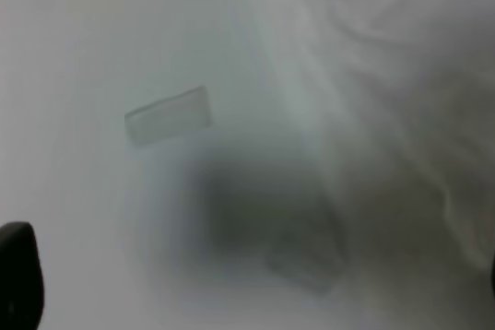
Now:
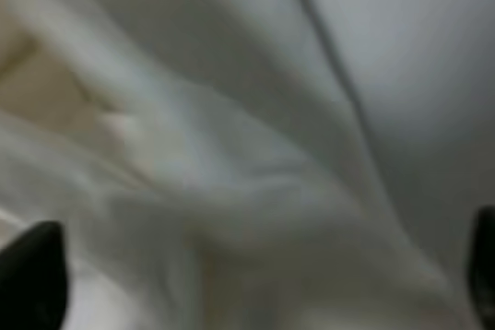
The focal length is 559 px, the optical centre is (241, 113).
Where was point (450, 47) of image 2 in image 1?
out of view
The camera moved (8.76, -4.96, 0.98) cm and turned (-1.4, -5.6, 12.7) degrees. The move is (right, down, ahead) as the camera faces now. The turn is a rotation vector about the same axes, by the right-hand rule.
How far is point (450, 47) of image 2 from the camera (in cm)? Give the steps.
In image 1: out of view, so can't triangulate
Estimated depth ≈ 21.7 cm
